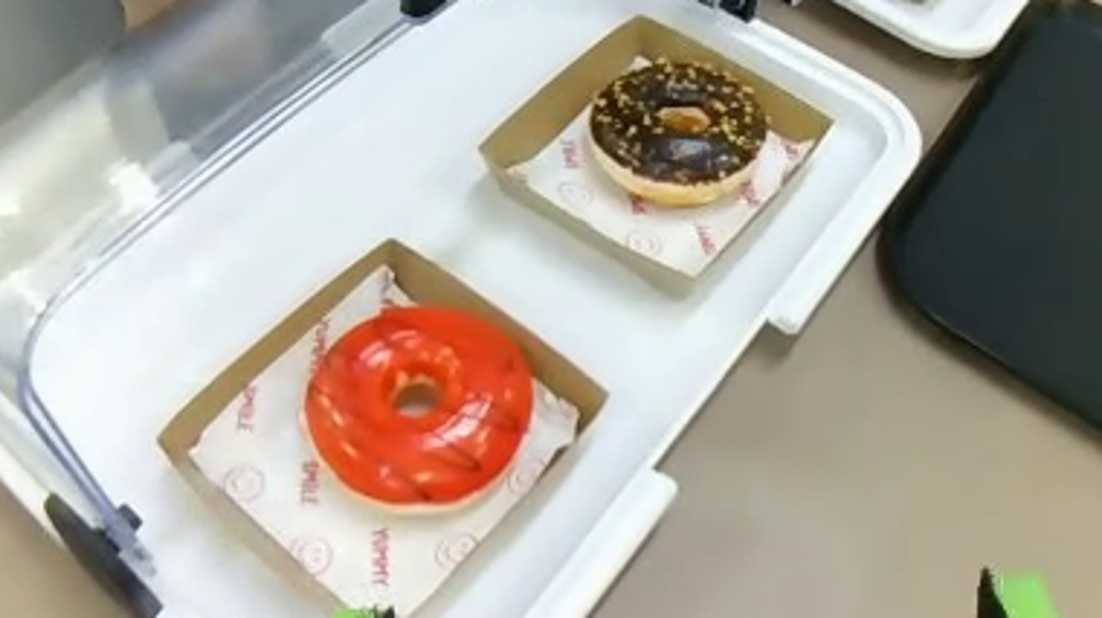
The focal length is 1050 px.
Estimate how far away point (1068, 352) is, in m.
0.530
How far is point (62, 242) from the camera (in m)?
0.289
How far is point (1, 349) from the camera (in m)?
0.270
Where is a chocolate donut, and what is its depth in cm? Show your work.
Location: (674, 126)
Endpoints: (590, 133), (764, 133)
Size in pixels = 764 - 590 = 174 px
Actual size ≈ 9.0 cm
Depth = focal length × actual size / size in pixels = 1050 × 9.0 / 174 = 54.3 cm
